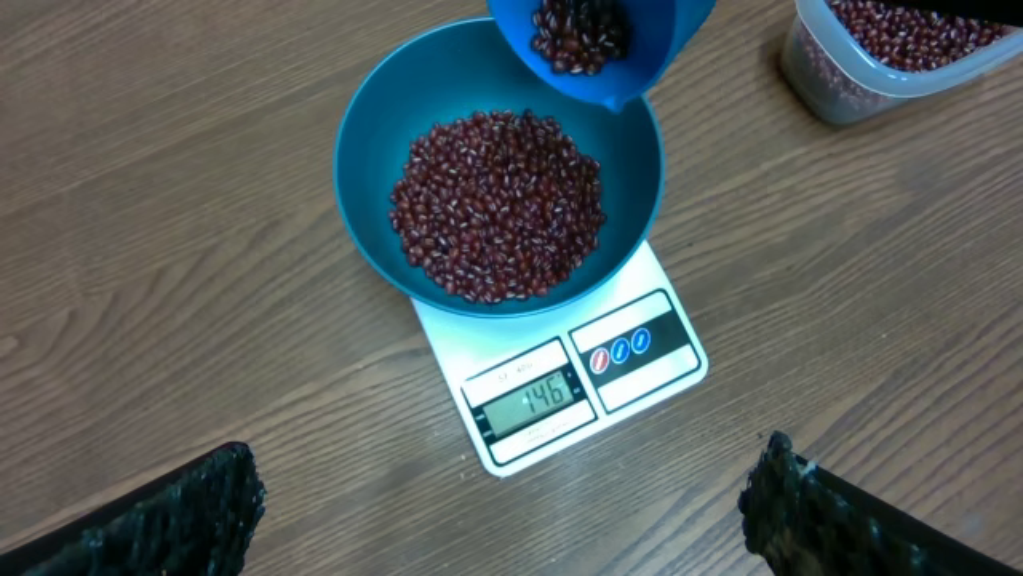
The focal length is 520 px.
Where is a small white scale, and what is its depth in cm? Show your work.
Pixel: (560, 370)
Edge pixels: (450, 393), (675, 293)
Size in the image = √((675 - 450)² + (393 - 293)²) = 246 px
True size ≈ 15.4 cm
Depth = focal length × true size / size in the image = 520 × 15.4 / 246 = 32.6 cm
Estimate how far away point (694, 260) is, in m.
0.358
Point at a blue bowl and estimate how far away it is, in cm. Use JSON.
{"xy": [456, 72], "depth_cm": 30.9}
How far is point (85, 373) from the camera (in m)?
0.338
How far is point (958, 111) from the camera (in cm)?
38.8
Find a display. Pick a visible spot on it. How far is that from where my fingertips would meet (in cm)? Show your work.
Where the fingertips would meet: pixel (508, 473), depth ≈ 9.5 cm
Display: pixel (541, 397), depth ≈ 31.8 cm
Forward = object depth - fingertip depth = 31.8 - 9.5 = 22.3 cm
Right of the fingertips ≈ 1.8 cm
Down from the fingertips ≈ 3.2 cm
Total distance = √(forward² + right² + down²) = √(22.3² + 1.8² + 3.2²) = 22.6 cm
